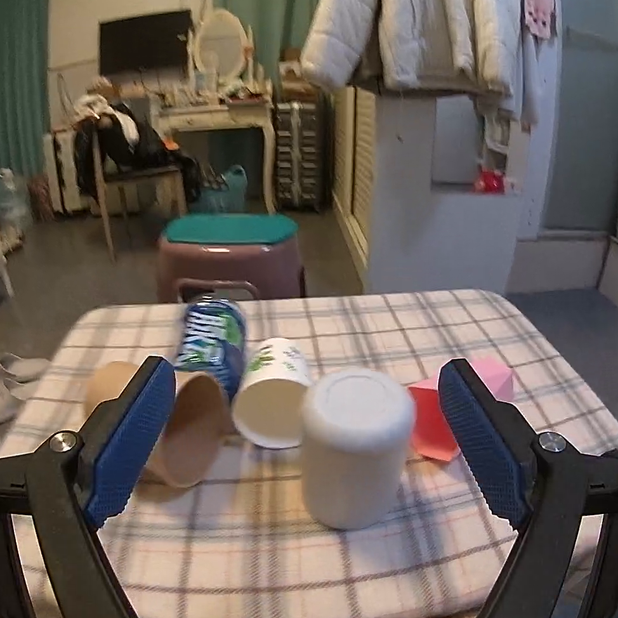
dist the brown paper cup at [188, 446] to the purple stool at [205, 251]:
57 centimetres
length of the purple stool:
32 centimetres
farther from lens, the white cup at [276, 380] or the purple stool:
the purple stool
